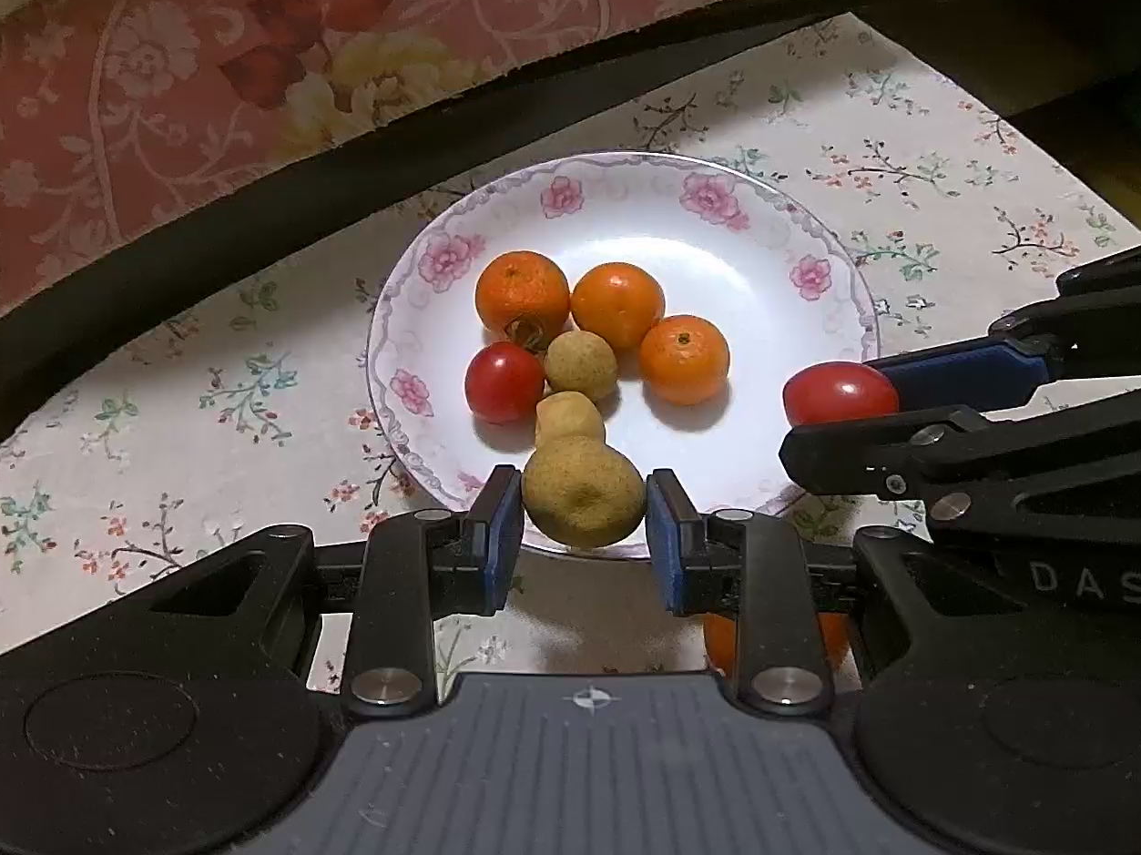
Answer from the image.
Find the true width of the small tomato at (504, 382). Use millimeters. 26
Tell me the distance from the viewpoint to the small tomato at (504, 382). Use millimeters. 225
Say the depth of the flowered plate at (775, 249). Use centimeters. 27.0
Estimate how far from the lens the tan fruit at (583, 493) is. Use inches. 5.7
